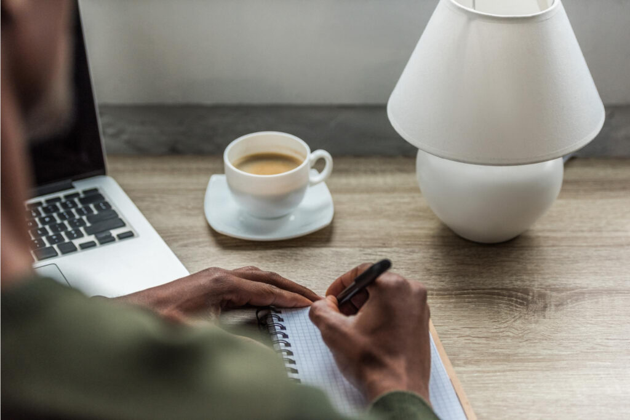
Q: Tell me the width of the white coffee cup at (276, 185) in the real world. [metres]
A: Close to 0.099 metres.
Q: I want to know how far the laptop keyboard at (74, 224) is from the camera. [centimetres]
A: I'd estimate 107.5 centimetres.
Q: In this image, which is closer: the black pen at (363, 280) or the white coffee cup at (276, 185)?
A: The closer one is the black pen.
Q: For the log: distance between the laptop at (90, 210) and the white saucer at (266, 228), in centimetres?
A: Somewhere around 20.1 centimetres.
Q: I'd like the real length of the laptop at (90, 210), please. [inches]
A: Probably 12.5 inches.
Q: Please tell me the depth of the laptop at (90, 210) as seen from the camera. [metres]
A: Approximately 1.100 metres.
